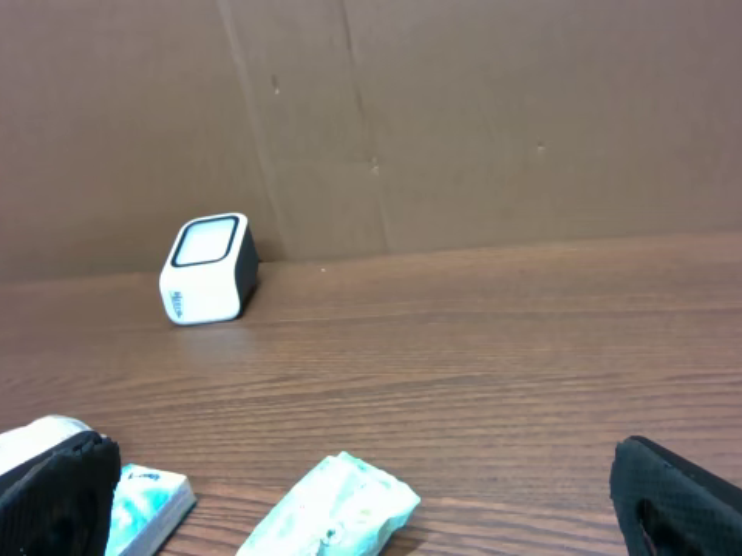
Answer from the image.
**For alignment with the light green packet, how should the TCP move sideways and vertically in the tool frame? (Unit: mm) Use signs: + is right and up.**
(-21, -156)

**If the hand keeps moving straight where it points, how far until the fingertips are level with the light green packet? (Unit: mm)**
116

